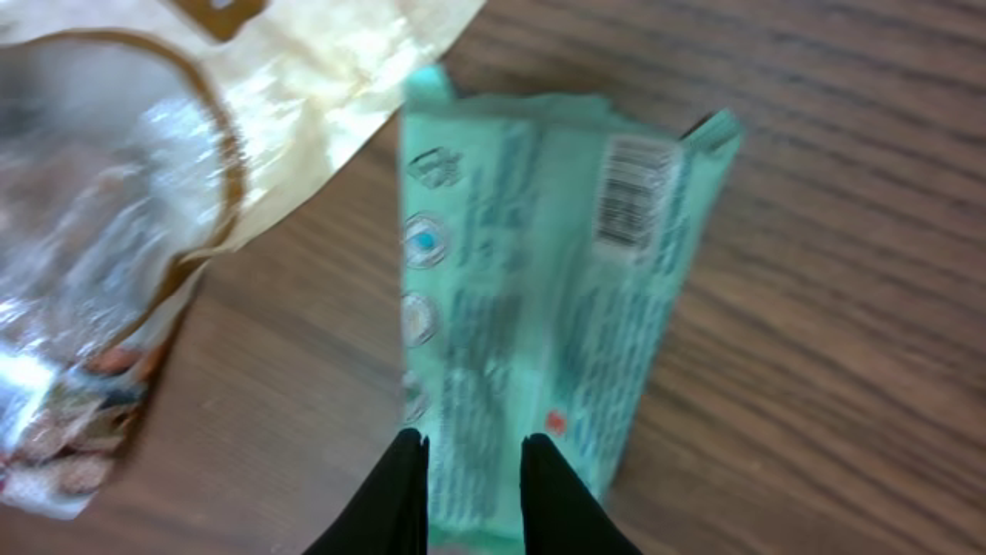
### Report fingertip-to-white barcode label at pixel (641, 164) range. Round it. Use a full sentence.
Right now, the white barcode label at pixel (641, 164) is 3 inches from the gripper tips.

### Does the hand's line of travel pass the green packet at pixel (560, 198) at a distance of 0.77 inches or less? Reply YES or NO.
NO

